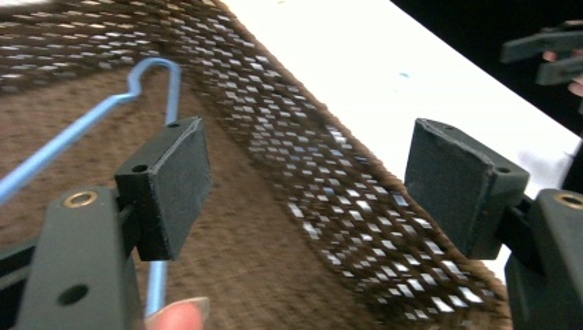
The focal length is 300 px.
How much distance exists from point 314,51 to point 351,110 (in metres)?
0.12

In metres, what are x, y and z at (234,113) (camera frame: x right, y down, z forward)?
(-0.053, -0.048, 0.279)

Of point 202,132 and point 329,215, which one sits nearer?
point 202,132

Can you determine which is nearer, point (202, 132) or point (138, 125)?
point (202, 132)

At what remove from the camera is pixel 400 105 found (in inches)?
17.14

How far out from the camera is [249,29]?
8.59 inches

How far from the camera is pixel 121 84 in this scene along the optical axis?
0.30 metres

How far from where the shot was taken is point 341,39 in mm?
498

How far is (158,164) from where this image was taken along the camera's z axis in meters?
0.08

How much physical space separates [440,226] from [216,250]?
0.18 m

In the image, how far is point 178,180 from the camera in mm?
86

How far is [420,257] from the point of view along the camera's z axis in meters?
0.18

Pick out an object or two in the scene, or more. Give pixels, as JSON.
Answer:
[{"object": "blue hanger", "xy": [96, 114]}]

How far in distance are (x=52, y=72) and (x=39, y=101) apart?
3.7 centimetres

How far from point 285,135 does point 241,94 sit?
5.9 centimetres

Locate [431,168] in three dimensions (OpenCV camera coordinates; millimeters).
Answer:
(47, 1, 99)

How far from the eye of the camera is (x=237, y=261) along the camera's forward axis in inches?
9.22

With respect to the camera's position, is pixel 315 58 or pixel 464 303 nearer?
pixel 464 303
